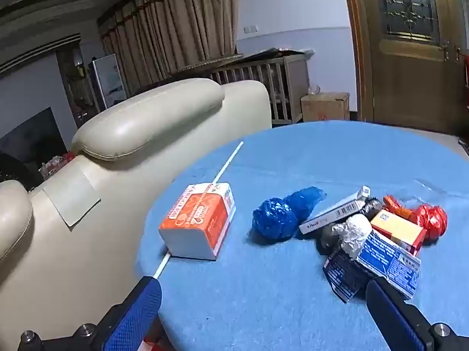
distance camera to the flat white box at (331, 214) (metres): 0.36
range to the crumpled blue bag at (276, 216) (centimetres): 37
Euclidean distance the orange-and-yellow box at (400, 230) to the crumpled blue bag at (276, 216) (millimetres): 189
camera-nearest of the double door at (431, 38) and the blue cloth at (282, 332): blue cloth
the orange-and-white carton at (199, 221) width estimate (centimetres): 11
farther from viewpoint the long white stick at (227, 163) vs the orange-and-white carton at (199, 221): long white stick
